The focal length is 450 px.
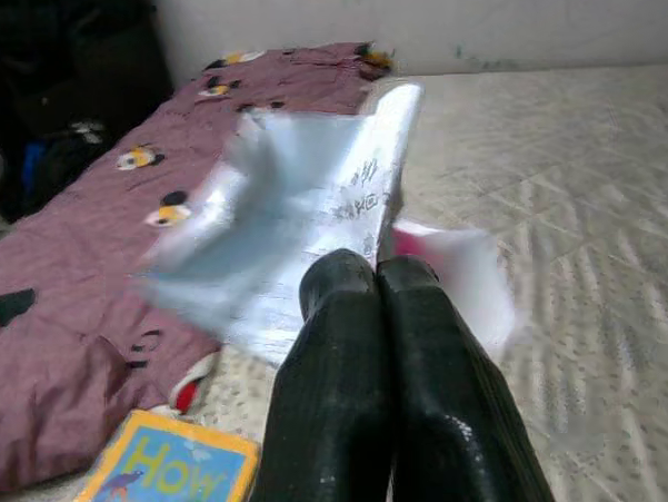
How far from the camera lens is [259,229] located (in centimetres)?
14.3

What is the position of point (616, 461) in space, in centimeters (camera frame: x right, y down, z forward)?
(25.7, 19.1, 41.1)

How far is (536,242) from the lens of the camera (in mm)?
666

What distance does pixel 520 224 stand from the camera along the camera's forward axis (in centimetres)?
70.4

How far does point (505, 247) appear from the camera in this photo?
66.6 centimetres

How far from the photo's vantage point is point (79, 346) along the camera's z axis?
53.3 cm

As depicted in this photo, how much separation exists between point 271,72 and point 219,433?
1082mm

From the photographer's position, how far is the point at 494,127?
3.204ft

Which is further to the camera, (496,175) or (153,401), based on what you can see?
(496,175)

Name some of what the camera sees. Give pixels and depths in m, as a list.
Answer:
- wrapper (303, 200): 0.146 m

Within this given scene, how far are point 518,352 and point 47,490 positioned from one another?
523 mm

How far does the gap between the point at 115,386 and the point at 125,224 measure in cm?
40.9

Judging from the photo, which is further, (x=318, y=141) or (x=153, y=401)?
(x=153, y=401)

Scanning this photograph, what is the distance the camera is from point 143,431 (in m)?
0.49

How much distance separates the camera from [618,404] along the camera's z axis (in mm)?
453

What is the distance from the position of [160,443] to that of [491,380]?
49.3cm

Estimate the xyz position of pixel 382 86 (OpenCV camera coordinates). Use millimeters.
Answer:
(136, -457, 1267)

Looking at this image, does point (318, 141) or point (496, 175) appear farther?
point (496, 175)
